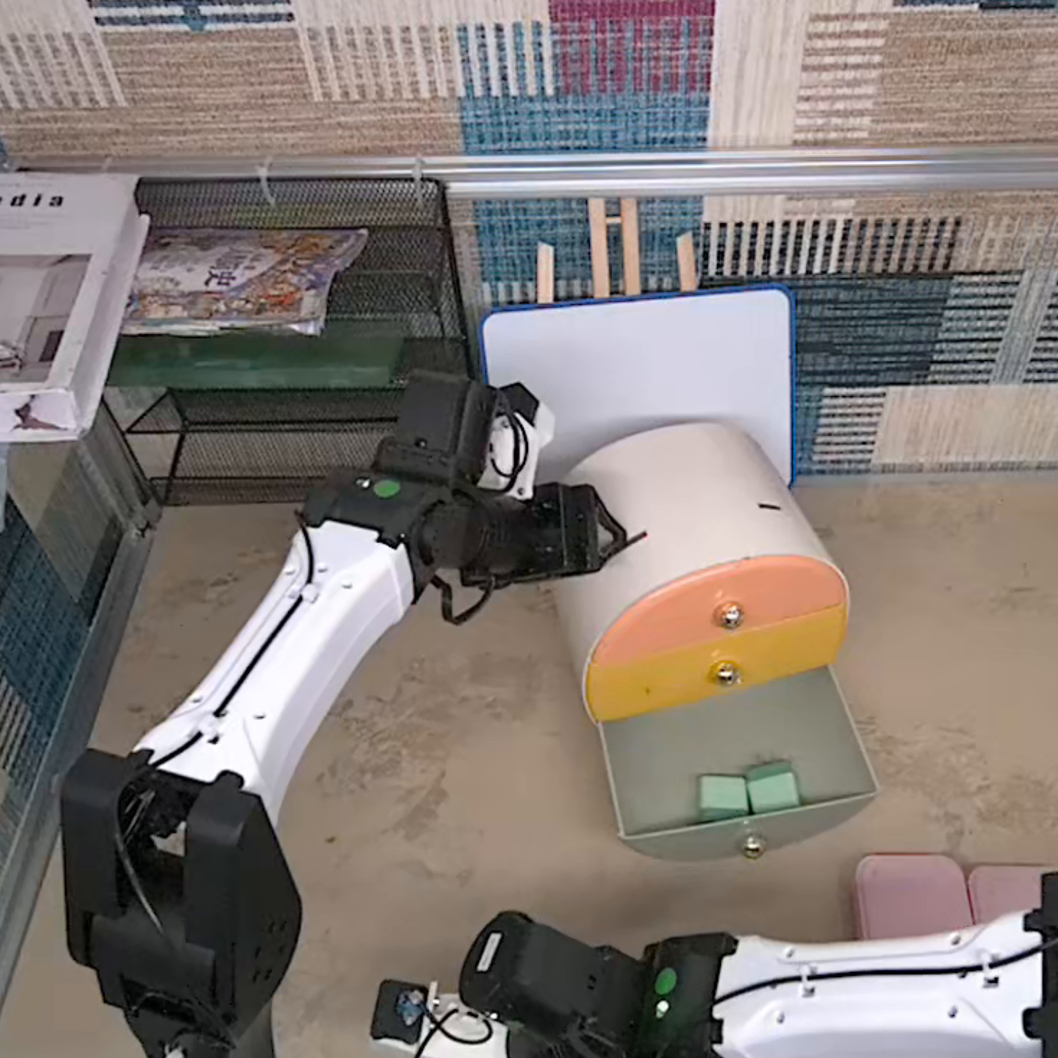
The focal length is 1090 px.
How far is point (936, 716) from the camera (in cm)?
103.6
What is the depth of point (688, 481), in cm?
92.4
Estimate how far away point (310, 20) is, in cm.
86.6
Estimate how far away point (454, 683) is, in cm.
107.1
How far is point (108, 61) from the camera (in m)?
0.89
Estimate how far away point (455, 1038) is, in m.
0.67
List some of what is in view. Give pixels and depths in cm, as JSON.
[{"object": "blue framed whiteboard", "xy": [724, 359], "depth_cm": 106.9}, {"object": "colourful snack bag", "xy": [252, 279], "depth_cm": 85.3}, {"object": "black wire shelf", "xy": [279, 336], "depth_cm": 83.1}]
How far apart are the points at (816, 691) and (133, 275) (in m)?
0.65
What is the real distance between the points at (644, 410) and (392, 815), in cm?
46.1
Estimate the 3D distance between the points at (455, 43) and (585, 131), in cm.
12.9
